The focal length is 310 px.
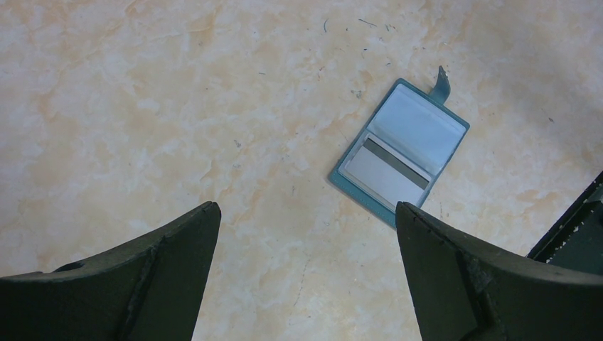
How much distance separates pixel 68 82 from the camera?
34.7 cm

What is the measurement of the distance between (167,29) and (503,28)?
1.421 ft

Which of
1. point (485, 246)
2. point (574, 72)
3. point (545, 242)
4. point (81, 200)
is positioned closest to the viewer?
point (485, 246)

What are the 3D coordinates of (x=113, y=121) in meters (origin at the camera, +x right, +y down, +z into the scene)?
(-0.217, -0.056, 0.342)

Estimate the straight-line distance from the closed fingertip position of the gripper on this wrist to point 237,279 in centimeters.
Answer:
20.7

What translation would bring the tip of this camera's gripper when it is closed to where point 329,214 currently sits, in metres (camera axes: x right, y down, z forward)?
(0.025, 0.029, 0.189)

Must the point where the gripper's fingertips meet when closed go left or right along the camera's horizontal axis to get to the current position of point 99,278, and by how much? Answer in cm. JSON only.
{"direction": "left", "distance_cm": 4.4}

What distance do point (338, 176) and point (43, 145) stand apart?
32.4 cm

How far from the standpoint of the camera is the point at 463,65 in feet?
1.275

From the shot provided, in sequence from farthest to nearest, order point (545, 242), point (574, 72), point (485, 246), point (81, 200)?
point (574, 72)
point (545, 242)
point (81, 200)
point (485, 246)

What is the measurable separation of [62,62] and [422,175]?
43.3 cm

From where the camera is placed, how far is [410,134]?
355 mm

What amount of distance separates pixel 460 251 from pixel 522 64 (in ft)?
1.382

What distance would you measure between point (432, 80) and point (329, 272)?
0.264 meters

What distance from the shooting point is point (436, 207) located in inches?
13.75

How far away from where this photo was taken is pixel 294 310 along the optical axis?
0.316 m

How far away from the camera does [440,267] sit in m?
0.100

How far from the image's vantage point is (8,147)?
328mm

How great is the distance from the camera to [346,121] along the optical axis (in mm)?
362

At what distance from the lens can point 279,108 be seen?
14.14 inches

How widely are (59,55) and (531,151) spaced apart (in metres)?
0.574

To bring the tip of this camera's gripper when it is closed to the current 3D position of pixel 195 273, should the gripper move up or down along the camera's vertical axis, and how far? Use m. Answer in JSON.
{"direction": "down", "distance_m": 0.020}

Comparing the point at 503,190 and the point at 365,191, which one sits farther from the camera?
the point at 503,190

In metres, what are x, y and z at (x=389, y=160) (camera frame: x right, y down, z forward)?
(0.093, -0.011, 0.346)

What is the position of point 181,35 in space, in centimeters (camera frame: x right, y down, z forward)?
(-15.1, -16.4, 36.9)

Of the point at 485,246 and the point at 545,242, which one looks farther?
the point at 545,242

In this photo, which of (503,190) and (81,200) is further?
(503,190)
